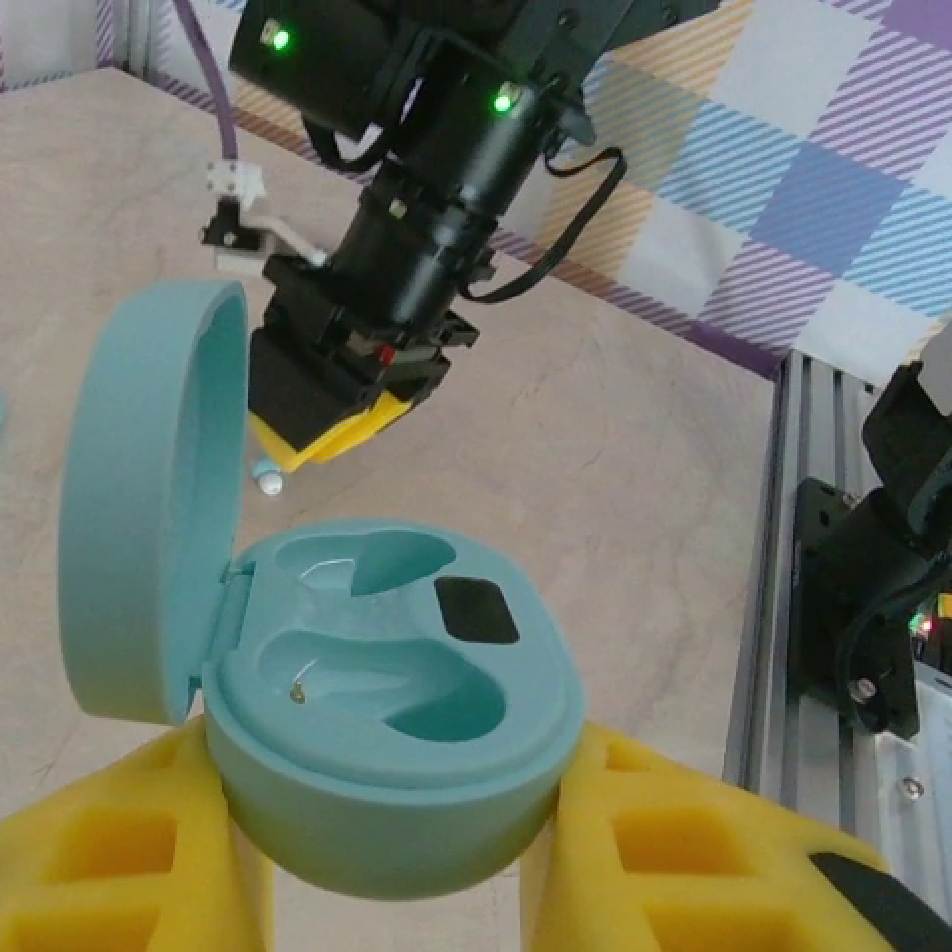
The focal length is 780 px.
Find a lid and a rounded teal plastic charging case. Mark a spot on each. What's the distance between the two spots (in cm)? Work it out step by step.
Lid: at (151, 494), depth: about 5.9 cm
Rounded teal plastic charging case: at (381, 665), depth: about 8.3 cm
Offset in the image plane: about 2.5 cm
Depth offset = 8.3 - 5.9 = 2.4 cm
Straight-line distance = sqrt(offset in the image plane^2 + depth offset^2) = sqrt(2.5^2 + 2.4^2) = 3.5 cm
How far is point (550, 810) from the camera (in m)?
0.072
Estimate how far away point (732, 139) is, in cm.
65.6
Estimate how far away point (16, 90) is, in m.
0.690
